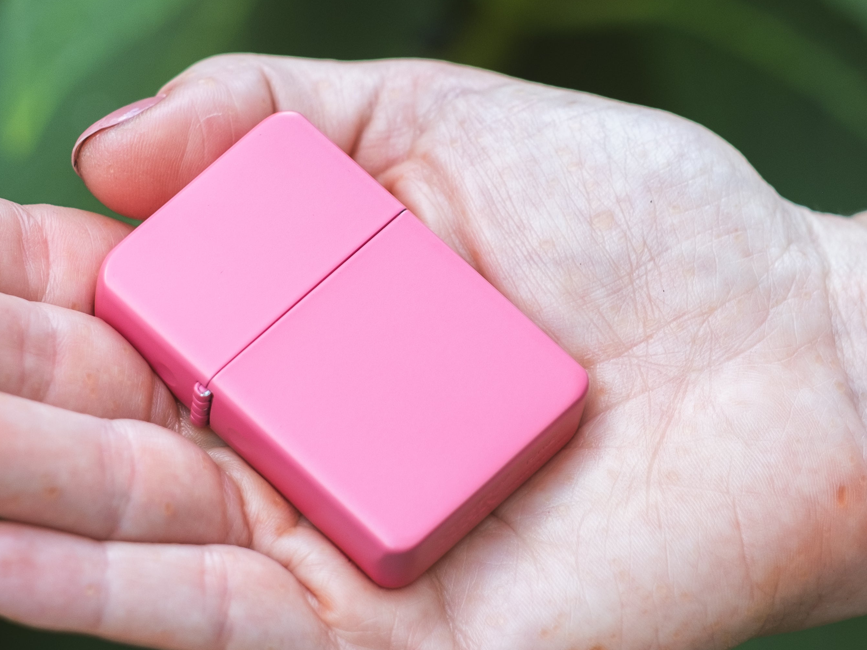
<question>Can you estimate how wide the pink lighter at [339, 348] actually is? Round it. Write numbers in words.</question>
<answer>Four centimetres</answer>
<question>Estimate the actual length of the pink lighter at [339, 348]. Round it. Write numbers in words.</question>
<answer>Six centimetres</answer>
